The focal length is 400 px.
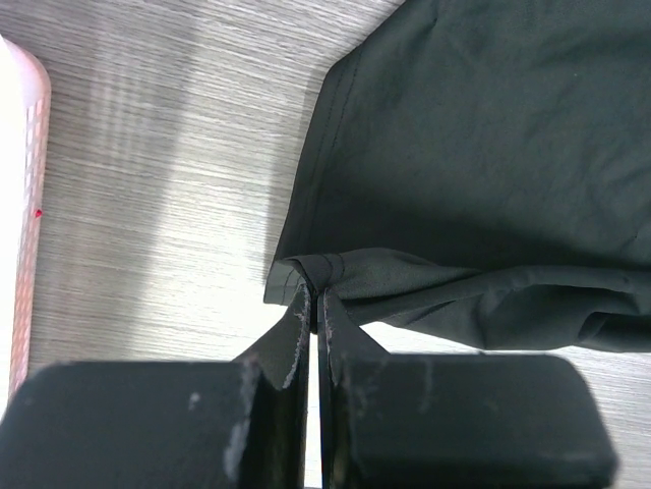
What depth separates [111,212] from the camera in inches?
9.56

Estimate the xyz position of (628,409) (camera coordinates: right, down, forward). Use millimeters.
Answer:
(278, 150, 364)

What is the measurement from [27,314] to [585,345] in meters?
0.405

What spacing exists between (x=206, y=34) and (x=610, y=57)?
0.762ft

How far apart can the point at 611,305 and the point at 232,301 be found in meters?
0.284

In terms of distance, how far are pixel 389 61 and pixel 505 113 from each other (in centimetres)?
8.0

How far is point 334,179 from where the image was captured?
0.794 ft

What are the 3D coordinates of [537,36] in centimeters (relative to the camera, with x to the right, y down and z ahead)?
(11.8, -11.8, 22.1)

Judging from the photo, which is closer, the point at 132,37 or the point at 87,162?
the point at 132,37

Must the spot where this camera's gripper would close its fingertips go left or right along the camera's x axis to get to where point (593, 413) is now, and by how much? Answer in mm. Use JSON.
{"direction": "right", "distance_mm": 25}

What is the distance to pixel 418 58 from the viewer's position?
218 mm

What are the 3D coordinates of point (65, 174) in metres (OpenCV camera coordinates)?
(-0.152, -0.042, 0.231)

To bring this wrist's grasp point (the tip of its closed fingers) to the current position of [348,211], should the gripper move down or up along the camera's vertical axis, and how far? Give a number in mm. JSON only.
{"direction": "up", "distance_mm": 40}

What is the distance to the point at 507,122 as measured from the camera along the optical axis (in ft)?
0.796

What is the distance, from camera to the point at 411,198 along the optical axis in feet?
0.834

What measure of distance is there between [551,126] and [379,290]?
14.9 centimetres

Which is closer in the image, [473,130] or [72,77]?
[72,77]

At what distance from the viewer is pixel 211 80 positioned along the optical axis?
217mm

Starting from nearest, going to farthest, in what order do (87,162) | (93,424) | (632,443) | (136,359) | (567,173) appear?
(93,424)
(87,162)
(567,173)
(136,359)
(632,443)

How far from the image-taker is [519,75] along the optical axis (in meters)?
0.231

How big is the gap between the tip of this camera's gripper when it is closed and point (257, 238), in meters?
0.120

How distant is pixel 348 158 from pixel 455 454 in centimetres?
21.9

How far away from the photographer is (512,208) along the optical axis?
268 mm

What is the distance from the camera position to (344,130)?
0.230 metres

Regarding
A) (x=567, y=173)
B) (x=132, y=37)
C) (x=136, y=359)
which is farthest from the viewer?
(x=136, y=359)

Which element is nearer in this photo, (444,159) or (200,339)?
(444,159)

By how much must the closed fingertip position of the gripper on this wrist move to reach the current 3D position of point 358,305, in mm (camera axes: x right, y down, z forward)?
(24, 19, 108)
